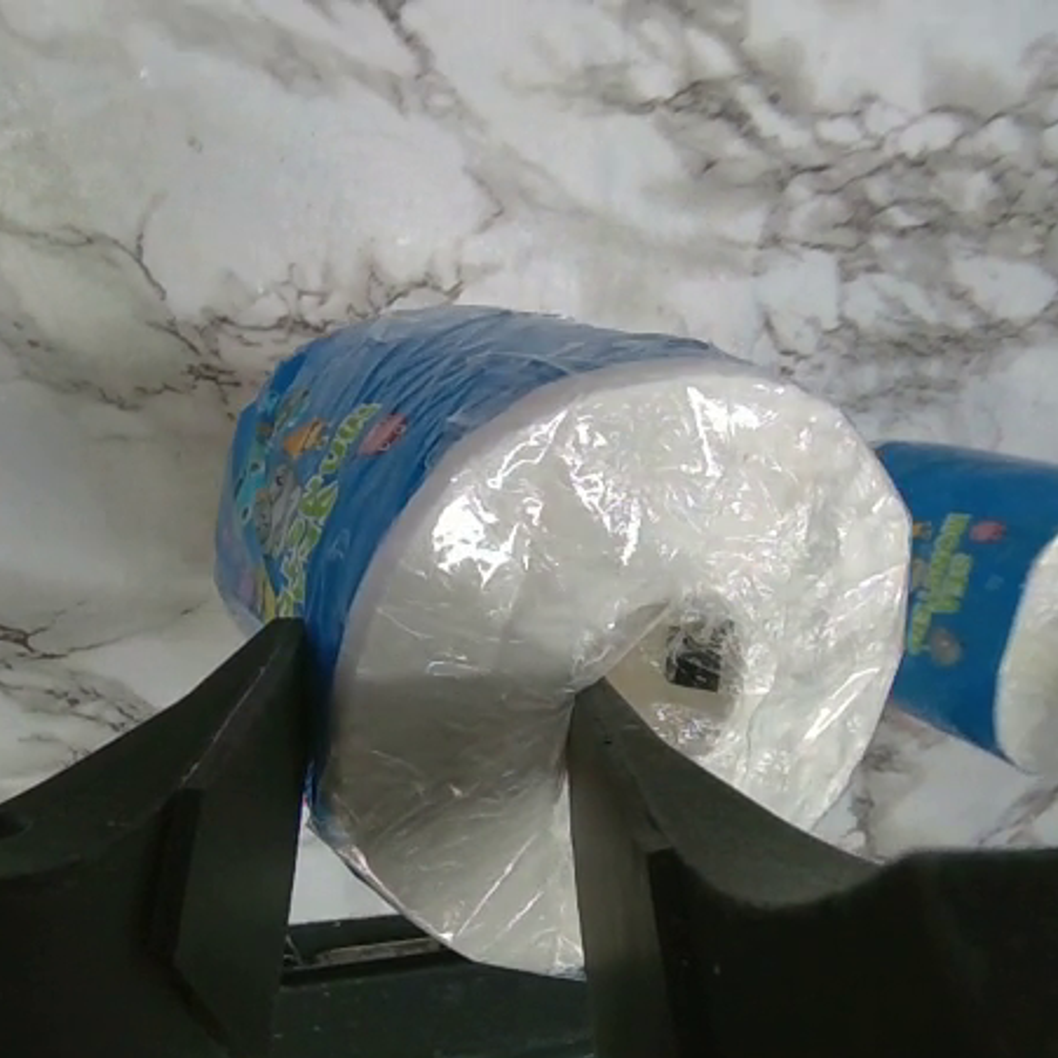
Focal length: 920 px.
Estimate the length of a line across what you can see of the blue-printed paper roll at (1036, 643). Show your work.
Real span ≈ 11.1 cm
Endpoints: (1036, 463), (1036, 770)
Span in pixels = 770 − 463 = 307 px
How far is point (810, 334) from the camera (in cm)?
36.1
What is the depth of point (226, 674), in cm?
12.1
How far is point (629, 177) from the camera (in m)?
0.306
